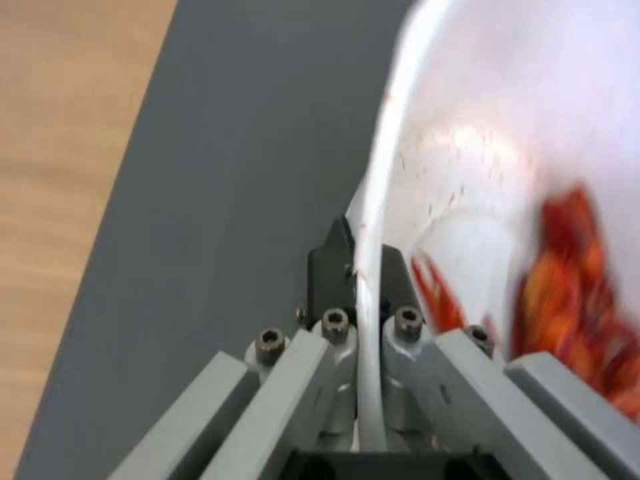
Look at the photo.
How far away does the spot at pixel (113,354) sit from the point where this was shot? Looks like 19.6 cm.
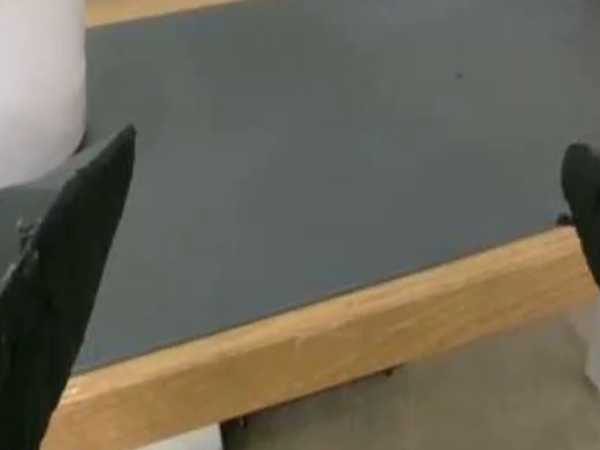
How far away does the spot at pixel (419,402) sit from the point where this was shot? Looks like 124.4 cm.
